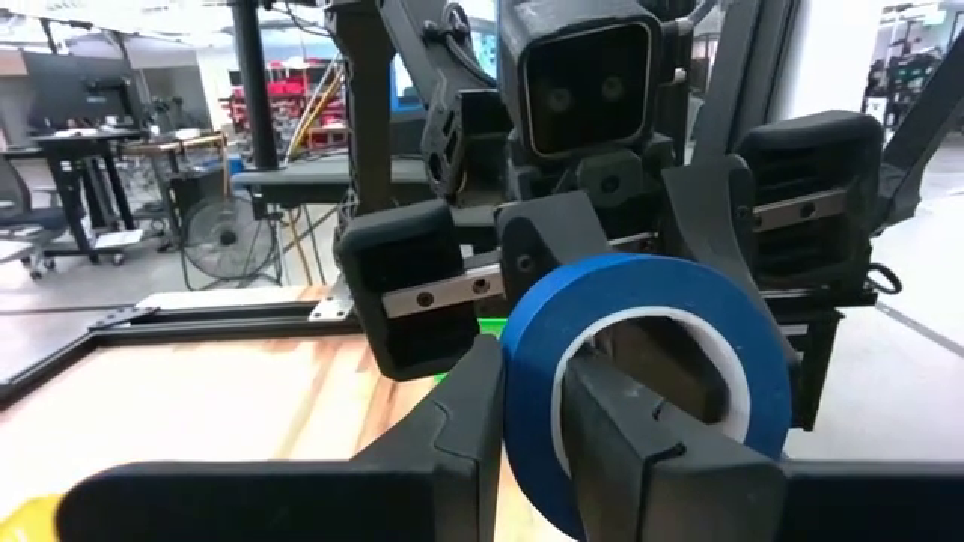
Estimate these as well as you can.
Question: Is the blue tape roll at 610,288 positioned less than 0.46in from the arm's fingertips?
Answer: No.

